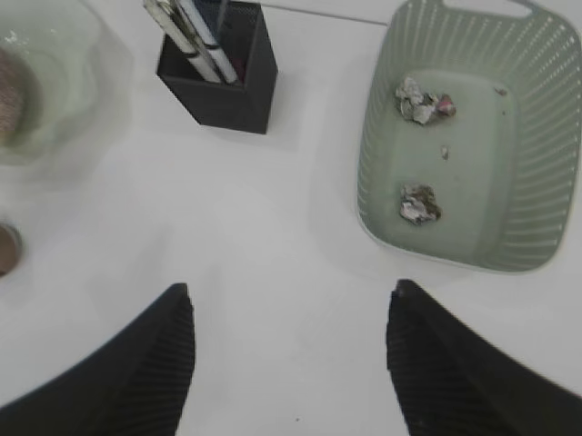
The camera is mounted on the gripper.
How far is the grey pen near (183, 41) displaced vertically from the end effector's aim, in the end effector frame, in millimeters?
42 mm up.
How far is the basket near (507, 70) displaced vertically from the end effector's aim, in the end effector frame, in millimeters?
10 mm up.
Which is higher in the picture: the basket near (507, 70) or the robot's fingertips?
The basket near (507, 70).
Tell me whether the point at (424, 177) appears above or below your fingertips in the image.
Above.
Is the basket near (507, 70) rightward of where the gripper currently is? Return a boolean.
True
